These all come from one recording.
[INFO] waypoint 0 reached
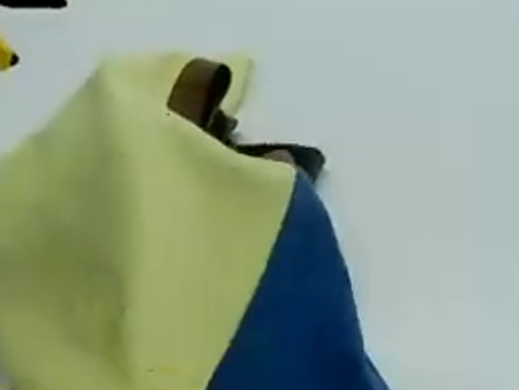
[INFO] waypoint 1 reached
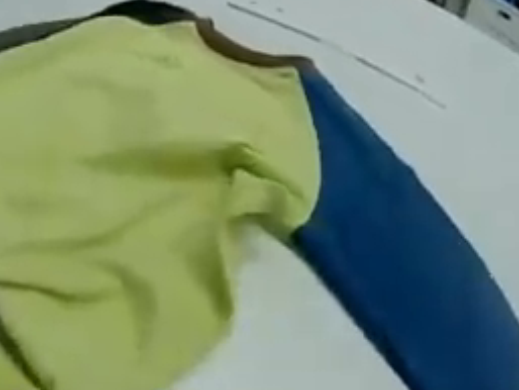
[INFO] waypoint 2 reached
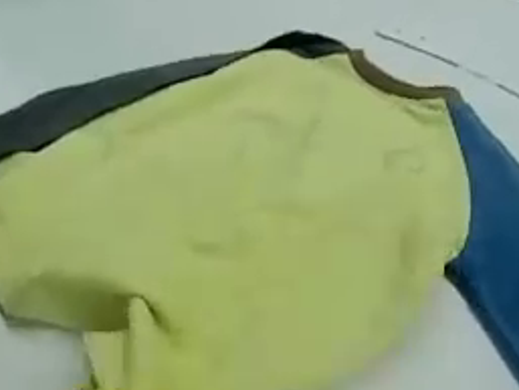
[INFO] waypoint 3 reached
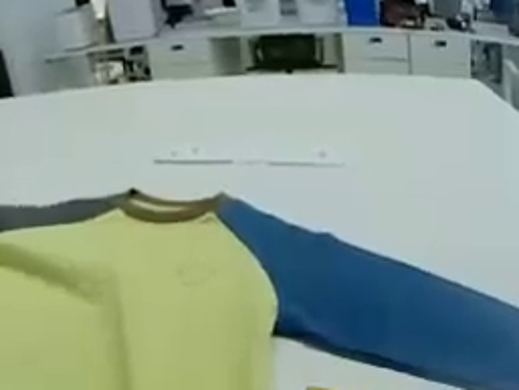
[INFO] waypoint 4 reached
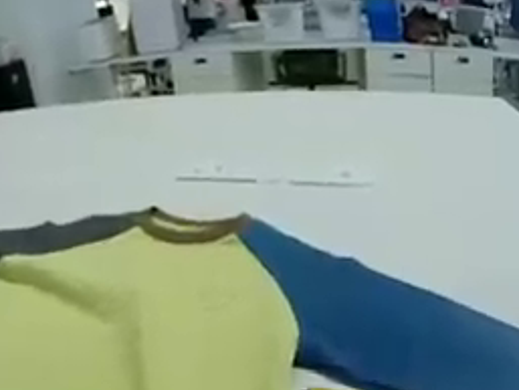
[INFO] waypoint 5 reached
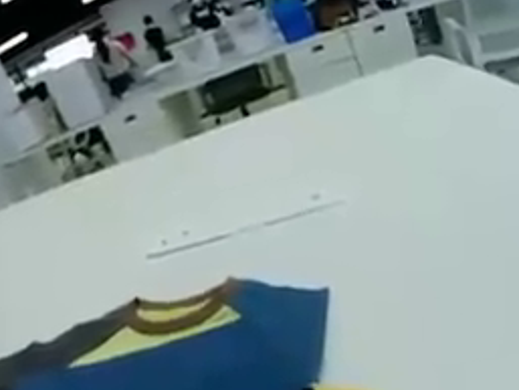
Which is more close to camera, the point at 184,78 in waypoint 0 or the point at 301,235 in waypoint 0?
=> point at 301,235 in waypoint 0
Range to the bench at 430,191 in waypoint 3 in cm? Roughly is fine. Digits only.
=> 52
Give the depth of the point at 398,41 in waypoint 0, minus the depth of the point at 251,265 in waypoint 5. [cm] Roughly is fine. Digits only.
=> -20
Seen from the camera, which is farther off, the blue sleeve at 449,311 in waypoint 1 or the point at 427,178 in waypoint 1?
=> point at 427,178 in waypoint 1
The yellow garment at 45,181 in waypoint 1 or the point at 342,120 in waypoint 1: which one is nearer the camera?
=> yellow garment at 45,181 in waypoint 1
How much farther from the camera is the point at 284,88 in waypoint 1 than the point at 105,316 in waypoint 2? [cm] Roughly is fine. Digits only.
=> 15
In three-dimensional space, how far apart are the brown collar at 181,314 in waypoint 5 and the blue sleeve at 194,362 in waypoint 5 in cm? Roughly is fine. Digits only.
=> 8
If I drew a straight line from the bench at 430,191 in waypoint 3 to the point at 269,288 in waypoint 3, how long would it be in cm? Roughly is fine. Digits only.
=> 28
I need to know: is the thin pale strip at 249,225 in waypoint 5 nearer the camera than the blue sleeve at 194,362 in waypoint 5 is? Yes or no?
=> No.
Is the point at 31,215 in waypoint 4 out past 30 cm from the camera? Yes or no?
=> Yes.
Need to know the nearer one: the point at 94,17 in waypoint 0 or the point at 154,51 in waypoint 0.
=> point at 154,51 in waypoint 0
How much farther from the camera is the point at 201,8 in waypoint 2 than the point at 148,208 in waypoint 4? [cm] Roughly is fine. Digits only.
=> 10
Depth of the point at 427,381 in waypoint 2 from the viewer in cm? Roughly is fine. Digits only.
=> 19
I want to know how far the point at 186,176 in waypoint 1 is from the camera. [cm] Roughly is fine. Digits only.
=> 25
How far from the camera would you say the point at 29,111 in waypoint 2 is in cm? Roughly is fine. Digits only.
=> 36
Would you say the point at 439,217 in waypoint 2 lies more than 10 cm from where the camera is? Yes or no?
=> Yes.
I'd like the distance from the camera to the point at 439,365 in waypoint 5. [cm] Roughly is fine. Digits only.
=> 29
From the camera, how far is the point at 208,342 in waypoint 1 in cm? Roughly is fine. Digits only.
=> 18
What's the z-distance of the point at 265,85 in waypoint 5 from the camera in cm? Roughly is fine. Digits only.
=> 348
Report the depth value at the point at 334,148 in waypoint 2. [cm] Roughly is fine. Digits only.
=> 32
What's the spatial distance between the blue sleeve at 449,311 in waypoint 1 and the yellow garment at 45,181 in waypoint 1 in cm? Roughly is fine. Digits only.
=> 26
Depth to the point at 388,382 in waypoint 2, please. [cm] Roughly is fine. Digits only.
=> 19
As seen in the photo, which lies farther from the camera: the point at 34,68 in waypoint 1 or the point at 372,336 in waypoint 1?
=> point at 34,68 in waypoint 1
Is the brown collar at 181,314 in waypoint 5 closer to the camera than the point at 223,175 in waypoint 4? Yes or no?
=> Yes.
